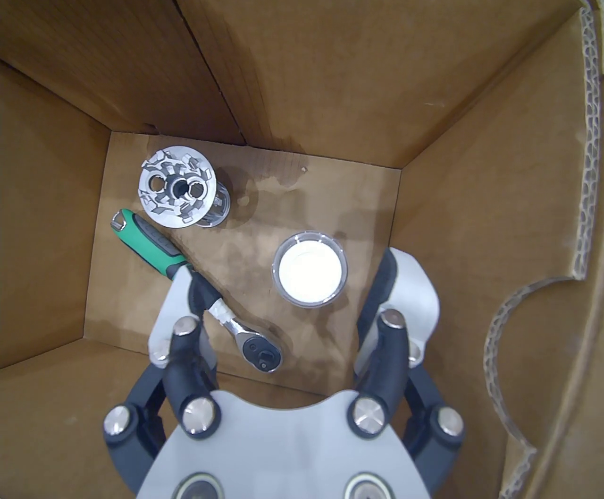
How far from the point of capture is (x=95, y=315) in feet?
0.751

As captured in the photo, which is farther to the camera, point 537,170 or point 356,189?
point 356,189

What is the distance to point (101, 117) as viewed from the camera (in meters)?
0.194

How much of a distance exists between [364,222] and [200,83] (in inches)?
6.35

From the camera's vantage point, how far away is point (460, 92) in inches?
3.93

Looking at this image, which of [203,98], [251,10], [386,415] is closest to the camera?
[386,415]

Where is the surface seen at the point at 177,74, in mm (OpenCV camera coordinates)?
(-69, -105, 128)

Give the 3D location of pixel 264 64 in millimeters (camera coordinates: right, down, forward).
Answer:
(-15, -95, 109)

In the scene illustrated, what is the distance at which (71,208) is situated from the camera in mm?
198

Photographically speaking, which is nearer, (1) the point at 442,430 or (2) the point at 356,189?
(1) the point at 442,430

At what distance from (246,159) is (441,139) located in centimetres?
15.8

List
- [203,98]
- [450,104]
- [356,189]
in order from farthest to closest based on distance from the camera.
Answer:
[356,189], [203,98], [450,104]

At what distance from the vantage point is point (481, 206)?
95mm

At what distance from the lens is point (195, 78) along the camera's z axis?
129mm

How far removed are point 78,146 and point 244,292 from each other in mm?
200

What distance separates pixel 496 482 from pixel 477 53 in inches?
5.97

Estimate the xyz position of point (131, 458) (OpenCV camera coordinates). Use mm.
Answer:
(-44, 56, 59)

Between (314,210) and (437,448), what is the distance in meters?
0.176

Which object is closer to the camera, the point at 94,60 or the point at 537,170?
the point at 537,170

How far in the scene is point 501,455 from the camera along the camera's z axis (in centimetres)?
6.6

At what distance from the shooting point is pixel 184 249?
0.719ft

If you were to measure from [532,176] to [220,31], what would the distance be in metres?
0.137

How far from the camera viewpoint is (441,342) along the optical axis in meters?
0.108
